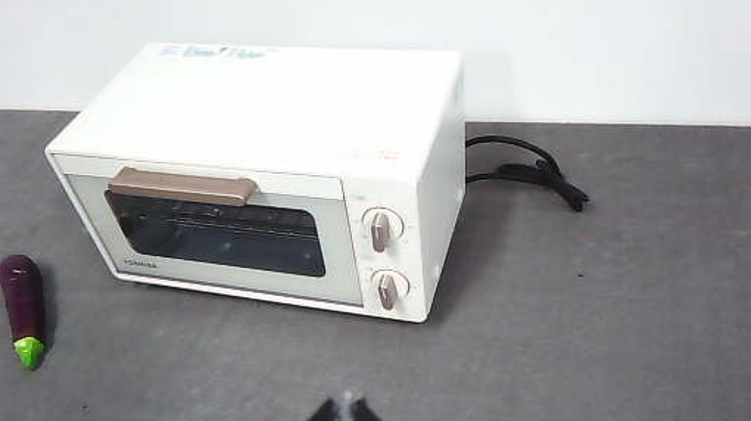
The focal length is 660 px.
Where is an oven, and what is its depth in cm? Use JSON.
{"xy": [293, 112], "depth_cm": 61.6}
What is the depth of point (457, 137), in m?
0.676
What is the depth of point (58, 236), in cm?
86.0
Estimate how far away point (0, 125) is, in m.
1.079
